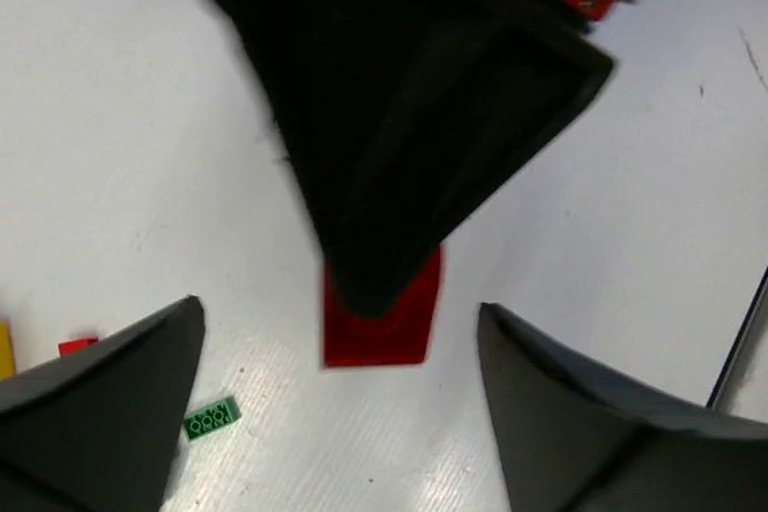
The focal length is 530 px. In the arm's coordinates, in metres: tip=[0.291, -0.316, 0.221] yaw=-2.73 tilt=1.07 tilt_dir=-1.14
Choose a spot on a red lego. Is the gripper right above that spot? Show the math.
Red lego: pixel (390, 339)
Where the gripper would land: (338, 310)
Offset right in the image ≈ 0.014 m
Offset up in the image ≈ -0.007 m
Image right, in the arm's axes = (cos(yaw), sin(yaw)) = (cos(-2.73), sin(-2.73)) = (-0.916, -0.400)
Image up, in the arm's axes = (-sin(yaw), cos(yaw)) = (0.400, -0.916)
Move = offset right × image right + offset up × image up = 0.014 × (-0.916, -0.400) + (-0.007) × (0.400, -0.916) = (-0.016, 0.001) m
Target = tip + move = (0.291, -0.316) + (-0.016, 0.001) = (0.275, -0.315) m
Distance to move = √((-0.016)² + 0.001²) = 0.016 m
Lined up (within 0.02 m)? 0.016 < 0.02, so yes
